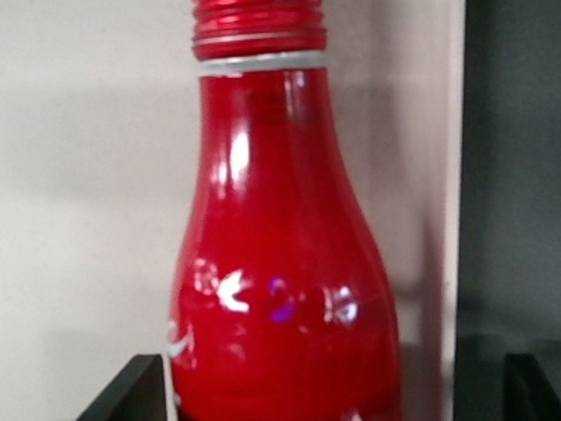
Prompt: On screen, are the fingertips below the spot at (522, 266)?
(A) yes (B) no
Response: A

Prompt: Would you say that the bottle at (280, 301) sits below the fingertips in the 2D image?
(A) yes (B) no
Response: B

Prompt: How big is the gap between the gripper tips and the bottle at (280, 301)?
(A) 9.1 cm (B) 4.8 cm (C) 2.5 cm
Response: B

